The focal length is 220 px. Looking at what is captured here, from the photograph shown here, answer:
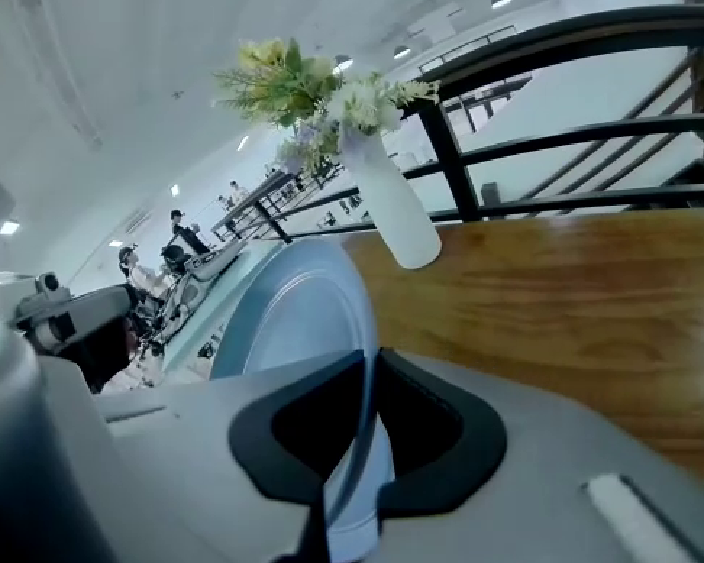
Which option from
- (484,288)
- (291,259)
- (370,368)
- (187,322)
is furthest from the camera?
(187,322)

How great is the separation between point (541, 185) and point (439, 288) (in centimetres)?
202.6

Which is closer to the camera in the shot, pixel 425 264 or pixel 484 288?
pixel 484 288

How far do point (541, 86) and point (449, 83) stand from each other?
63.51 inches

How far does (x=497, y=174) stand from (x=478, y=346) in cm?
219.5

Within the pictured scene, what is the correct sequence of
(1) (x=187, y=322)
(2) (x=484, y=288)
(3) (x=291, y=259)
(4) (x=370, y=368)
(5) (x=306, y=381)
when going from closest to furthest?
1. (5) (x=306, y=381)
2. (4) (x=370, y=368)
3. (3) (x=291, y=259)
4. (2) (x=484, y=288)
5. (1) (x=187, y=322)

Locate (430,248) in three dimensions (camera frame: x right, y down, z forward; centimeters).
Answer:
(13.9, -5.7, 36.4)

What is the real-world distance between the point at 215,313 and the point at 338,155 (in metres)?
0.923

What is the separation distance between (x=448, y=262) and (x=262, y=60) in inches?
15.87

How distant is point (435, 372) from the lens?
85mm

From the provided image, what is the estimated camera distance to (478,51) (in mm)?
235

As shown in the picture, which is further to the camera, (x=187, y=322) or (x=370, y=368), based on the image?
(x=187, y=322)

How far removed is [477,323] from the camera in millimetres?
254

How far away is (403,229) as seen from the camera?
0.344 metres

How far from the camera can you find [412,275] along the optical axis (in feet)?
1.261

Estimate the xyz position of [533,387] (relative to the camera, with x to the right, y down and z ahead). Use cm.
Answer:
(17.6, 11.5, 17.0)

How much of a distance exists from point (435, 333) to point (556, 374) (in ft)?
0.507

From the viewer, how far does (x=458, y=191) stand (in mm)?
545

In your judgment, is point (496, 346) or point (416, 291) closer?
point (496, 346)

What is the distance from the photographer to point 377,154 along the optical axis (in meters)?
0.276

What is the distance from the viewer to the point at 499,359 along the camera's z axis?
210 mm

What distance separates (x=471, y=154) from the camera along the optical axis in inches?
17.36

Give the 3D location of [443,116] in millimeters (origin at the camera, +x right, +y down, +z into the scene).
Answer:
(219, -399, 405)
